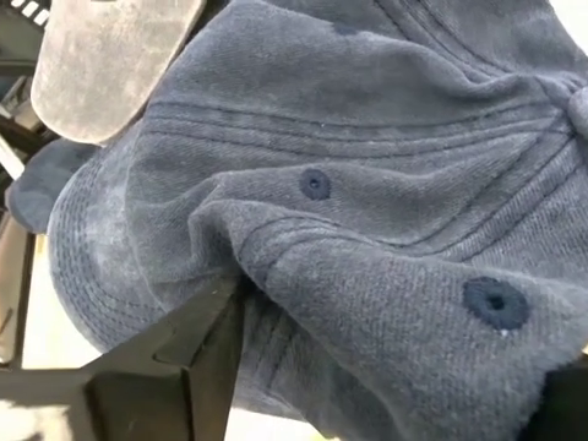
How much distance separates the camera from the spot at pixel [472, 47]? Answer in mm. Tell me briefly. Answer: It's 129 mm away.
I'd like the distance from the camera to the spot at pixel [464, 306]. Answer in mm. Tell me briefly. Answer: Around 71 mm.
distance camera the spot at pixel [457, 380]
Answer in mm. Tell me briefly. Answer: 63 mm from the camera.
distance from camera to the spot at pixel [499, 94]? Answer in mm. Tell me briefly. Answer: Around 119 mm.
